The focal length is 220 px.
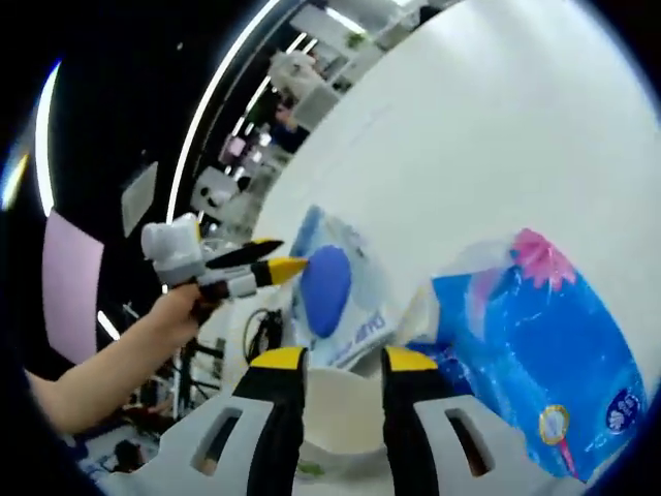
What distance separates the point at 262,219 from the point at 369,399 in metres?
0.849

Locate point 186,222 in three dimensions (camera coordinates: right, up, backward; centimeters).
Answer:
(-17.9, 3.5, -20.6)

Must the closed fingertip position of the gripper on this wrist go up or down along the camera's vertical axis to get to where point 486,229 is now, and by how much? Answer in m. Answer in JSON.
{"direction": "up", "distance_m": 0.069}

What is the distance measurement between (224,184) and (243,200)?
2168 millimetres

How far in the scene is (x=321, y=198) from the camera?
1.232 ft

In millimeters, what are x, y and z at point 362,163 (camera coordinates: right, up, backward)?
(30, 131, -305)

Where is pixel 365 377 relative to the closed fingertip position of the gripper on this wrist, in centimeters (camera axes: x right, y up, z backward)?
(0.6, -3.7, -1.5)

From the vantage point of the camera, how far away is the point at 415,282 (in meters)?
0.147

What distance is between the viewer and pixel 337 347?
168mm

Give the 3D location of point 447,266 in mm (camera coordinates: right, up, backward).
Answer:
(69, -9, -131)

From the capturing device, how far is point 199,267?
0.677 ft

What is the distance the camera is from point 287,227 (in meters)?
0.484

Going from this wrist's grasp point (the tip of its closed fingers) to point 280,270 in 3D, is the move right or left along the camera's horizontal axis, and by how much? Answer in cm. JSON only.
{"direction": "left", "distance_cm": 8.0}

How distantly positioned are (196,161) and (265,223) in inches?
201.48

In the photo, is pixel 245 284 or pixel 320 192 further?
pixel 320 192

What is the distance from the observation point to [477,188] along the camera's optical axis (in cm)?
13.1

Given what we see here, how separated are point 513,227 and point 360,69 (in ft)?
10.125

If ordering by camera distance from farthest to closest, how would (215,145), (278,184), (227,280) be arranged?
1. (215,145)
2. (278,184)
3. (227,280)

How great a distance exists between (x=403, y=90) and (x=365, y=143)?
0.457 ft

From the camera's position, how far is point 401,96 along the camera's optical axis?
30.6 centimetres

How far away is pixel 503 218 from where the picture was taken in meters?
0.107

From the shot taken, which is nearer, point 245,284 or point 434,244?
point 434,244

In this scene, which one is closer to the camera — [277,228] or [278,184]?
[277,228]

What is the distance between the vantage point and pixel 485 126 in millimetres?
138

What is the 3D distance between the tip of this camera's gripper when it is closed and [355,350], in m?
0.022

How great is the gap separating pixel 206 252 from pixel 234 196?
123.78 inches

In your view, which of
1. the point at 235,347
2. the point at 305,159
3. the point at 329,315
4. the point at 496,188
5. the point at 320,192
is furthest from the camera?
the point at 305,159
